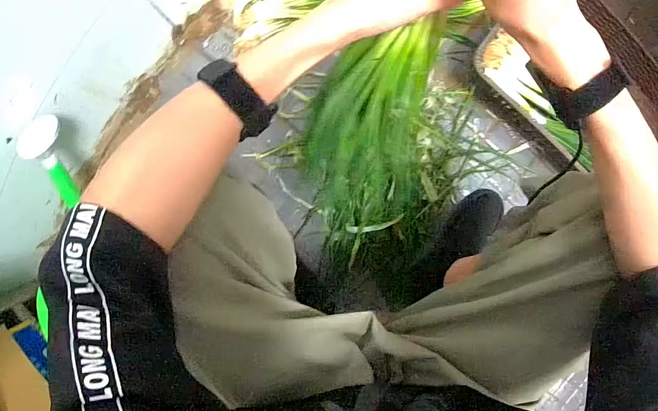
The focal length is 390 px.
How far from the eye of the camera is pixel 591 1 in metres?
0.680

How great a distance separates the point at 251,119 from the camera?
26.2 centimetres

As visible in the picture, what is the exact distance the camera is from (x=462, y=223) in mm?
771

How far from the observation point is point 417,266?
2.532 feet

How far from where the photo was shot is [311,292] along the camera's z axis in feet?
2.664

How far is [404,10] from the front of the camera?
0.277m

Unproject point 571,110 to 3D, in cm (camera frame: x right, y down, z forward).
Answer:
(17.5, -7.1, 23.8)

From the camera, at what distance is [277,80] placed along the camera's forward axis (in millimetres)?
261

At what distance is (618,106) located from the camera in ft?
0.705

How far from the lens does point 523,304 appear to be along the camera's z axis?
0.356 metres
